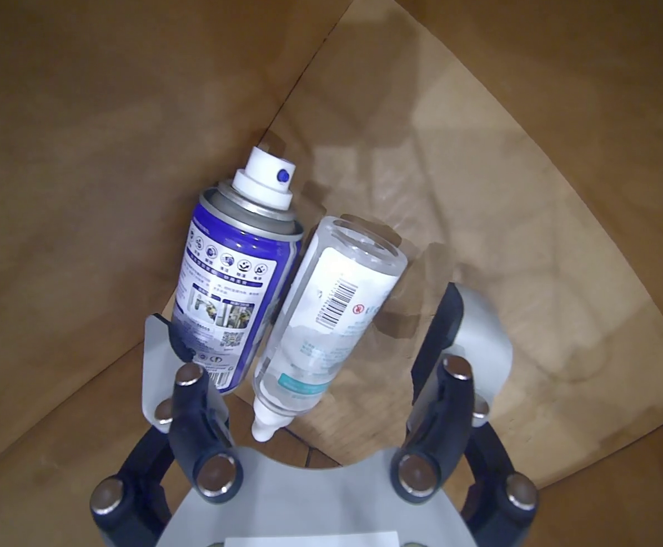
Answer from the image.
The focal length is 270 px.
Query: quick check: pixel x=377, y=527 or pixel x=216, y=328 closer to cam? Tell me briefly.
Result: Pixel x=377, y=527 sits closer.
Query: What is the depth value of pixel x=192, y=329? Tell me briefly.
Result: That's 14 centimeters.
Query: Pixel x=347, y=531 vs pixel x=593, y=529, which is nearer the lens? Tell me briefly.
Result: Should be pixel x=347, y=531.
Query: depth from camera for pixel x=598, y=431
Tell me briefly.
Result: The camera is 16 centimeters from pixel x=598, y=431.
